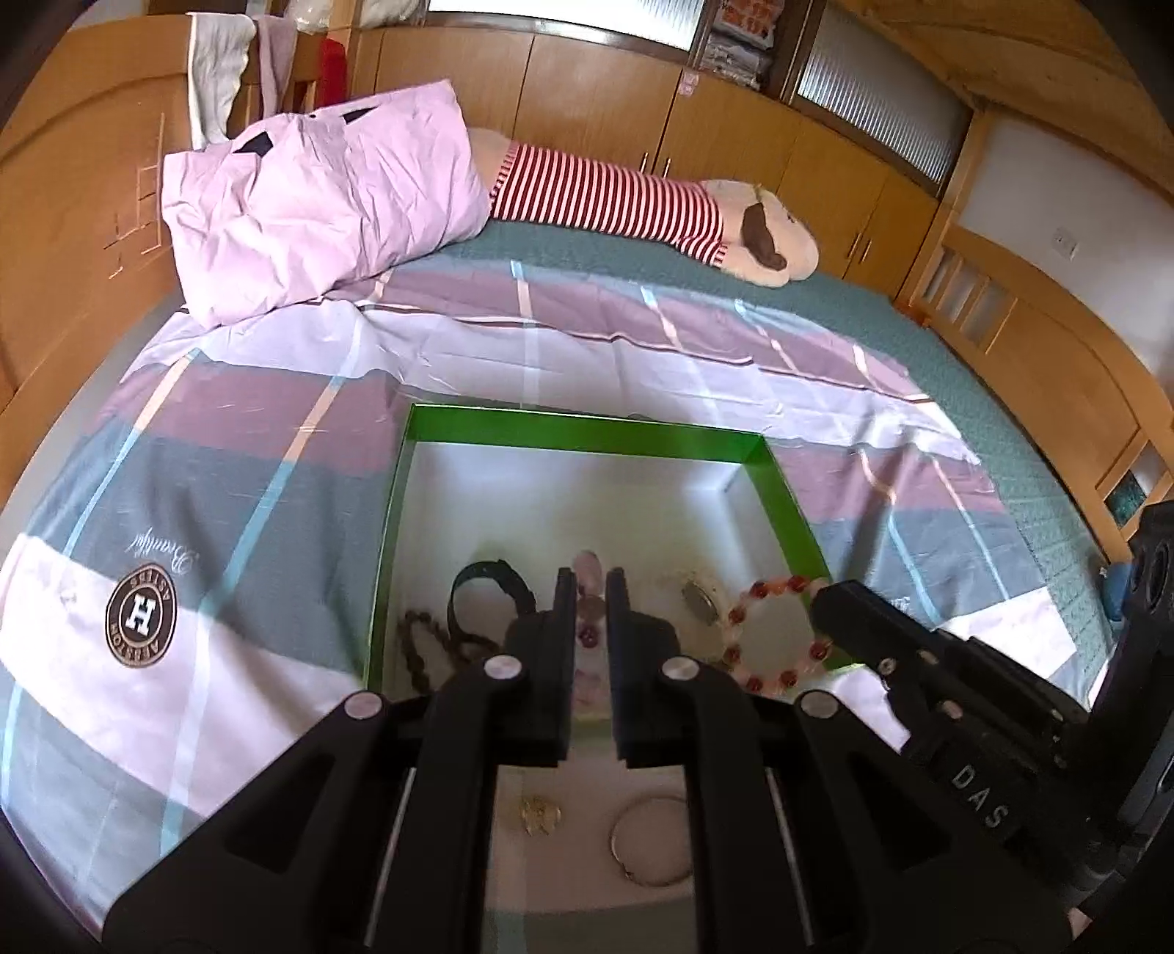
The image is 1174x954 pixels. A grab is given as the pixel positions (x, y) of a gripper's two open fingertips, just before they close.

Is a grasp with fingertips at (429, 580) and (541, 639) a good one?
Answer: No

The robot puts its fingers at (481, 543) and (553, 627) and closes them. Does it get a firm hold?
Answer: Yes

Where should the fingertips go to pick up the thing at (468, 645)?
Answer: [[473, 545], [524, 639]]

